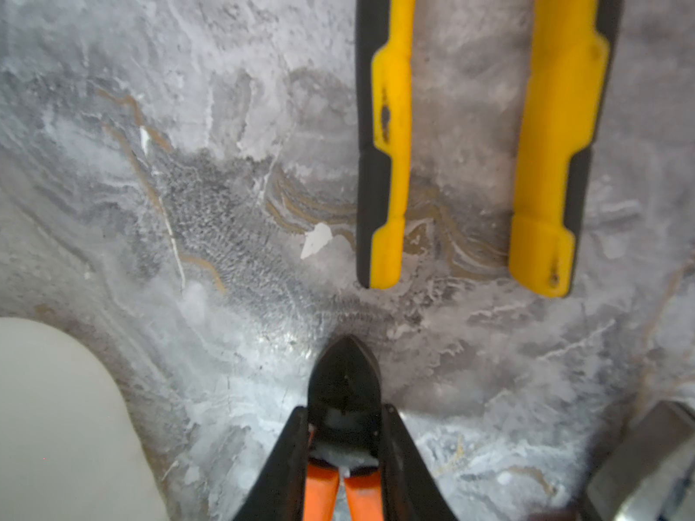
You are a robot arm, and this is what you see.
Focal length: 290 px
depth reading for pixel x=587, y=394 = 9.1 centimetres
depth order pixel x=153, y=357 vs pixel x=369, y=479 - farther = pixel x=153, y=357
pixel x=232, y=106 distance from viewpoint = 8.4 centimetres
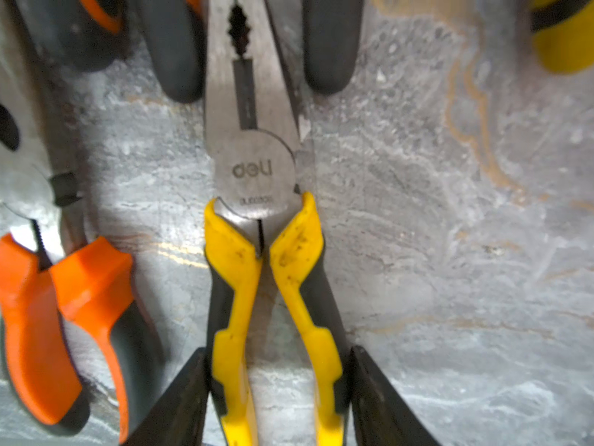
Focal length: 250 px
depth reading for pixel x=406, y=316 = 9.6 centimetres
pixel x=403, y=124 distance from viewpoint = 7.4 centimetres
